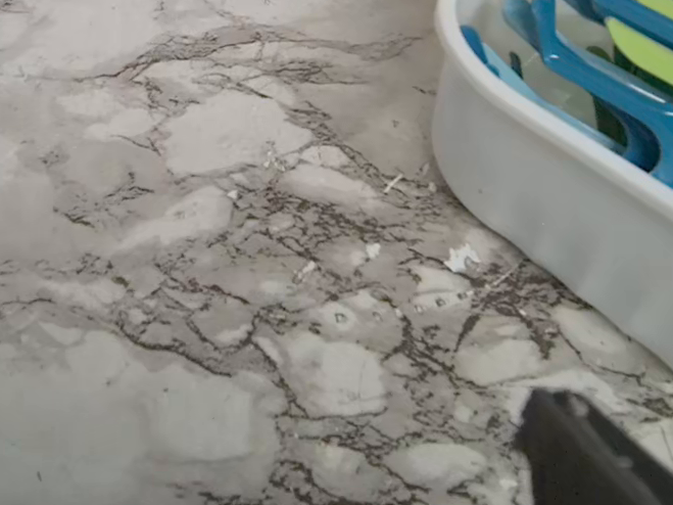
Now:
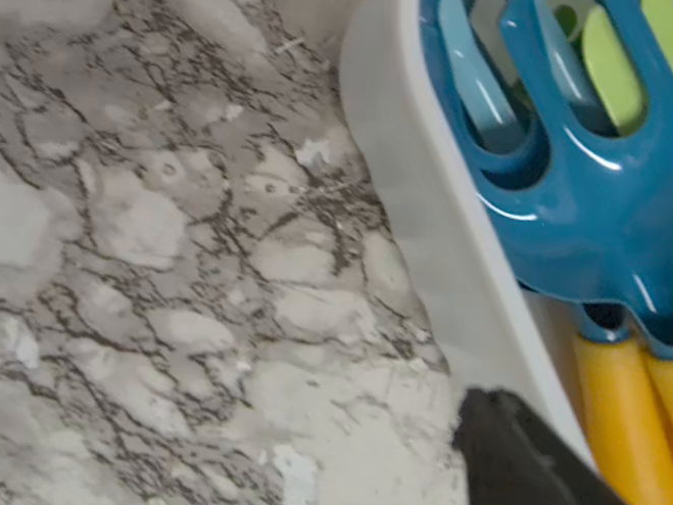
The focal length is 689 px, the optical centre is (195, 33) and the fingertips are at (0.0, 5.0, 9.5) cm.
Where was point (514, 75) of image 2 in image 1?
[584, 94]
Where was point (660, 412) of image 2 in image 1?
out of view
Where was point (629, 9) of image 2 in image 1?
[634, 7]
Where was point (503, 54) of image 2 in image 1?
[566, 84]
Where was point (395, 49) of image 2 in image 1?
[482, 95]
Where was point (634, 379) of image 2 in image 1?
out of view
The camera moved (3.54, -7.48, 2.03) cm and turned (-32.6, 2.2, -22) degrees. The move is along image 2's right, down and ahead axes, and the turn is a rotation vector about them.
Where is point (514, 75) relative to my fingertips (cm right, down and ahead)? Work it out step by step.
In image 1: (584, 94)
Lens distortion: small
Corrected for the turn = (584, 94) rotated by (32.6, -2.2, 22) degrees = (594, -159)
Shift in y = -159 − 75 = -234 px
Pixels from centre = -159 − 33 = -192 px
Depth = (focal length × move down − pixels from centre × move ahead) / shift = (689 × (-7.48) − (-192) × 2.03) / (-234) = (-5153.72 − (-389.76)) / (-234) = -4763.96 / (-234) = 20.4 cm
Right of the camera = (x − centre x) × depth / focal length = (514 − 195) × 20.4 / 689 = 9.4 cm
Down from the camera = (y − centre y) × depth / focal length = (75 − 33) × 20.4 / 689 = 1.2 cm
From the fingertips = (right, down, depth) − fingertips = (9.4, 1.2, 20.4) − (0.0, 5.0, 9.5) = (9.4, -3.8, 10.9) cm
Between the fingers? no
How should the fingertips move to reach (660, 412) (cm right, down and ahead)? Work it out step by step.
In image 1: out of view, so can't triangulate
Depth by eye ≈ 19.2 cm
Right of the camera ≈ 13.0 cm
Down from the camera ≈ 9.9 cm
From the fingertips = (right, down, depth) − fingertips = (13.0, 9.9, 19.2) − (0.0, 5.0, 9.5) = (13.0, 4.9, 9.7) cm
Between the fingers? no
